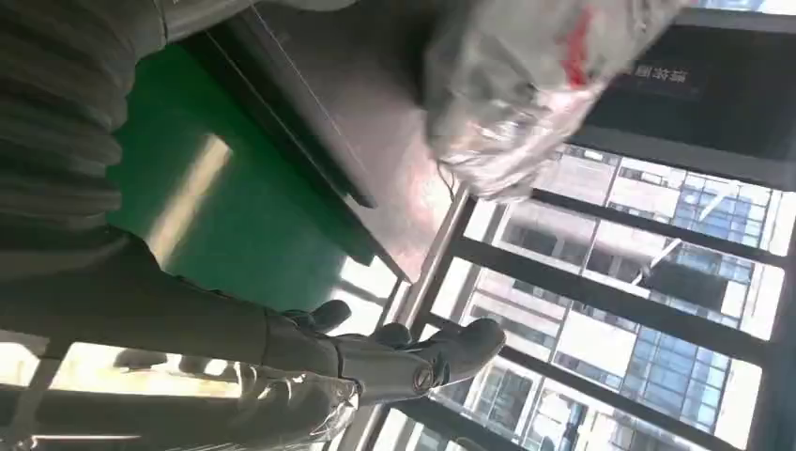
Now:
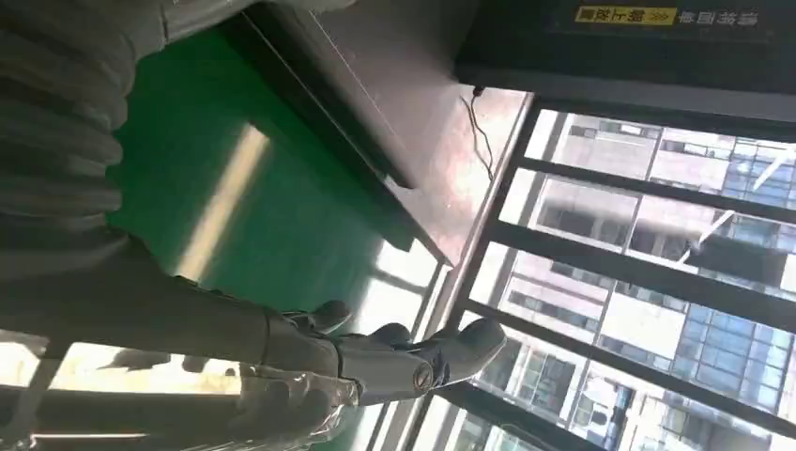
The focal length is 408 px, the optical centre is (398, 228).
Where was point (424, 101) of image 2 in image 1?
[388, 125]
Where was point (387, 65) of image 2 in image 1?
[351, 90]
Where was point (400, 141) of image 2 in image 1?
[361, 162]
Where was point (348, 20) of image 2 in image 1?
[314, 47]
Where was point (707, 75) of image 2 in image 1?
[642, 122]
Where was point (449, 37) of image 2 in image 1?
[414, 65]
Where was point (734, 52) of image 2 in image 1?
[665, 103]
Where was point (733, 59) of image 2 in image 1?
[664, 109]
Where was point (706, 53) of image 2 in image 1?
[642, 101]
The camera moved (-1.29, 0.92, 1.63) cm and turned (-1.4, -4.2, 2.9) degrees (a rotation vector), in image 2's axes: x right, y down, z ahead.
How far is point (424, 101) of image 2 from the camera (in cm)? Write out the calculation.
Match in image 1: (388, 125)
Lens distortion: small
Corrected for the turn = (388, 125) rotated by (1.4, 4.2, -2.9) degrees = (412, 114)
Parallax in y = 114 − 101 = 13 px
Pixels from centre = 114 − 228 = -114 px
Depth = (focal length × move down − pixels from centre × move ahead) ÷ parallax = (408 × 0.92 − (-114) × 1.63) ÷ 13 = (375.36 − (-185.82)) ÷ 13 = 561.18 ÷ 13 = 43.2 cm
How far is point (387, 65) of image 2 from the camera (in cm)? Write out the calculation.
Match in image 1: (351, 90)
Lens distortion: small
Corrected for the turn = (351, 90) rotated by (1.4, 4.2, -2.9) degrees = (374, 82)
Parallax in y = 82 − 65 = 17 px
Pixels from centre = 82 − 228 = -146 px
Depth = (focal length × move down − pixels from centre × move ahead) ÷ parallax = (408 × 0.92 − (-146) × 1.63) ÷ 17 = (375.36 − (-237.98)) ÷ 17 = 613.34 ÷ 17 = 36.1 cm
